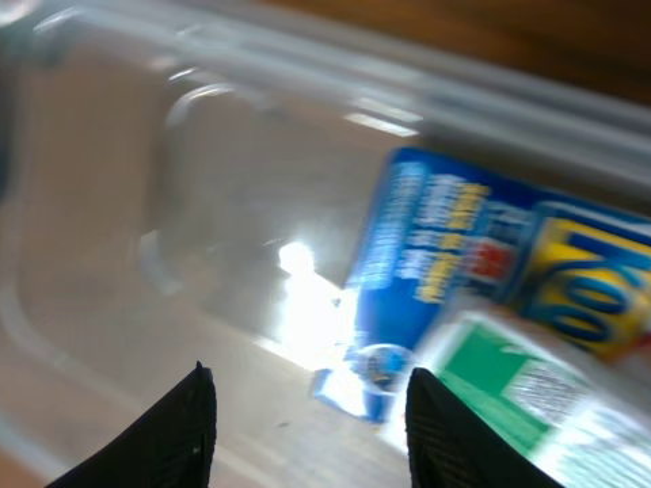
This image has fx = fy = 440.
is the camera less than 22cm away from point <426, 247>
Yep

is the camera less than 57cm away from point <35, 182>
Yep

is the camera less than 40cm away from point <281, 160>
Yep

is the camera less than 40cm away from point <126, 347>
Yep

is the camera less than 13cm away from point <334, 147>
Nope

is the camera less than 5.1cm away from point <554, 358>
Nope

